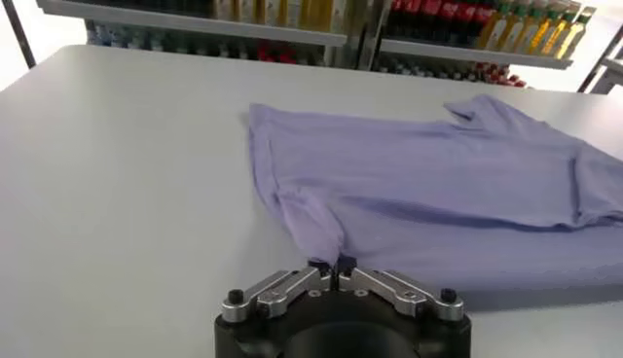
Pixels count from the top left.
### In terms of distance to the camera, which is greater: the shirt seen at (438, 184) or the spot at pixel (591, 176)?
the spot at pixel (591, 176)

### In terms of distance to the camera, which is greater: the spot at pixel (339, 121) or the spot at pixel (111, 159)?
the spot at pixel (339, 121)

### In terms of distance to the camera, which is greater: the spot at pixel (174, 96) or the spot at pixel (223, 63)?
the spot at pixel (223, 63)

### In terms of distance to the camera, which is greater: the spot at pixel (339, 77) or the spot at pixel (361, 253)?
the spot at pixel (339, 77)

